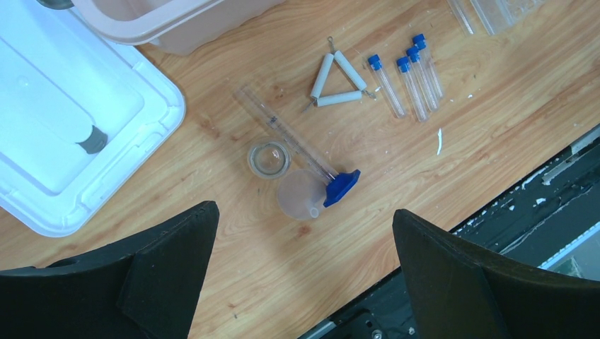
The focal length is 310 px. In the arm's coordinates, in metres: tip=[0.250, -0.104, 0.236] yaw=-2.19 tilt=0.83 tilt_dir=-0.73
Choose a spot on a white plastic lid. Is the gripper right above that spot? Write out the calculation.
White plastic lid: pixel (86, 92)
Where the gripper would land: (283, 178)
Error right in the picture ≈ -0.219 m
Error up in the picture ≈ 0.094 m
Picture right, in the arm's axes = (cos(yaw), sin(yaw)) = (cos(-2.19), sin(-2.19)) = (-0.580, -0.814)
Picture up, in the arm's axes = (-sin(yaw), cos(yaw)) = (0.814, -0.580)
Move = error right × picture right + error up × picture up = -0.219 × (-0.580, -0.814) + 0.094 × (0.814, -0.580) = (0.204, 0.124) m
Target = tip + move = (0.250, -0.104) + (0.204, 0.124) = (0.454, 0.020) m
Distance to move = √(0.204² + 0.124²) = 0.239 m
Lined up (within 0.02 m)? 0.239 ≥ 0.02, so no
